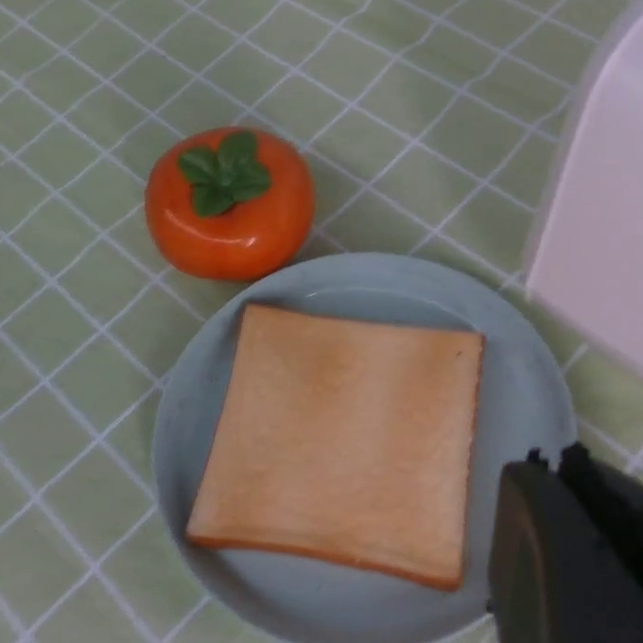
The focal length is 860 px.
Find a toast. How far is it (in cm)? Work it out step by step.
Position in the image: (335, 476)
Opposite edges: (220, 417), (469, 463)
Span in pixels = sqrt((469 - 220)**2 + (463 - 417)**2) = 253 px
Physical span ~ 11.3 cm
Depth = focal length * physical span / span in pixels = 860 * 11.3 / 253 = 38.4 cm
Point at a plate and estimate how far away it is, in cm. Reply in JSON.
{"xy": [318, 601], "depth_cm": 36.7}
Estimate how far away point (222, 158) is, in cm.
43.6
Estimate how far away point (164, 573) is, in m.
0.392
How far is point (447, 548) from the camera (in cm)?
34.2
